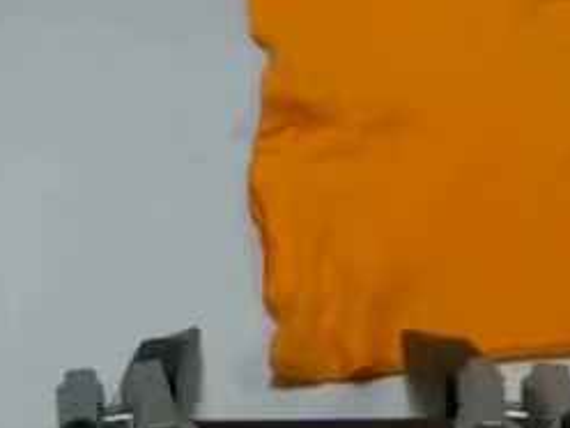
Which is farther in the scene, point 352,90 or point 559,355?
point 352,90

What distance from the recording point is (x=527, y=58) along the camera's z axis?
0.44 meters

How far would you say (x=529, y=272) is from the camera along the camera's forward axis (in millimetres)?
277

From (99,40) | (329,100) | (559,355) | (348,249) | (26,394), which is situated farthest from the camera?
(99,40)

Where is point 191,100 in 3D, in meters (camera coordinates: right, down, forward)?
(-0.047, -0.057, 0.374)

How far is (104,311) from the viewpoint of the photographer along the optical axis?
0.25m

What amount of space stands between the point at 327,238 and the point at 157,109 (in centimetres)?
12.6

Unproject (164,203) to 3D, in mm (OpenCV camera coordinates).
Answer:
(-48, -4, 299)

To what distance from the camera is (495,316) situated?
0.26 metres

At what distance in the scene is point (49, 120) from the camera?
34.7 cm

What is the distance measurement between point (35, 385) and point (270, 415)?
6.9 cm

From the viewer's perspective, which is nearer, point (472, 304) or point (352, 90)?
point (472, 304)

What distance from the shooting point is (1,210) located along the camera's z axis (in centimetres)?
28.7

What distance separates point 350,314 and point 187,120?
146 millimetres

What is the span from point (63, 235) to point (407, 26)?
27.8 centimetres

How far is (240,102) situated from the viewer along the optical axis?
376 mm

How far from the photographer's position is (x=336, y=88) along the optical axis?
38.9cm

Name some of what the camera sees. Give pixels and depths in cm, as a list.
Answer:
- shirt [515,155]: 34.5 cm
